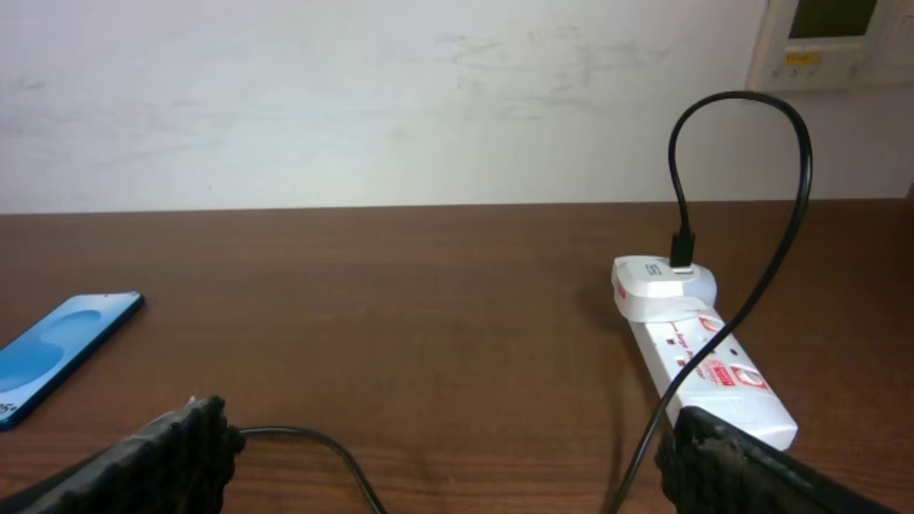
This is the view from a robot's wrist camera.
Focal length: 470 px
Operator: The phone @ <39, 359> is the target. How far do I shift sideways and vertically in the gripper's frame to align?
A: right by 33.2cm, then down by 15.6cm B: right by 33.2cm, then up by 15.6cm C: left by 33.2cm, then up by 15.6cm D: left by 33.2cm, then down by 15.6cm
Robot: D
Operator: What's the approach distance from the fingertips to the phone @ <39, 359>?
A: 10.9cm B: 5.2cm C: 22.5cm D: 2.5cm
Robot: C
